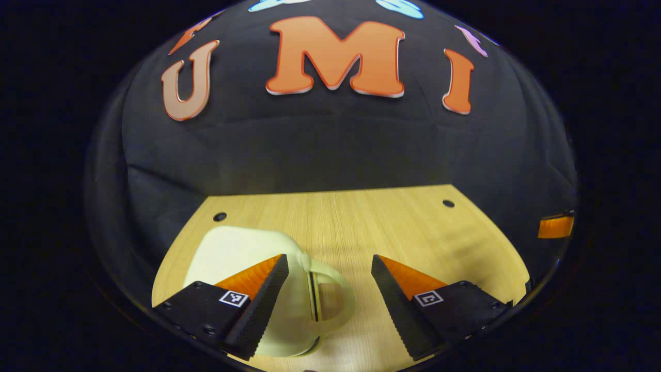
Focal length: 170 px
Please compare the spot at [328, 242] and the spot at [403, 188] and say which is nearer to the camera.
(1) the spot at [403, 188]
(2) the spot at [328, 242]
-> 2
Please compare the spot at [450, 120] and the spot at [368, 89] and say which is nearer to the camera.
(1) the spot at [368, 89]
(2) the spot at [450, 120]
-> 1
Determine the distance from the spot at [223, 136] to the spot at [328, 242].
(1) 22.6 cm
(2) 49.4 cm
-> 2
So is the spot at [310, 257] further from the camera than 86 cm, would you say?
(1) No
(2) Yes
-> 1
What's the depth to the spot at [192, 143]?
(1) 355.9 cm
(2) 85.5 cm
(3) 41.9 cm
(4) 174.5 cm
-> 3
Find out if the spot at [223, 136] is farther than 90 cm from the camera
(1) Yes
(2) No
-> 2
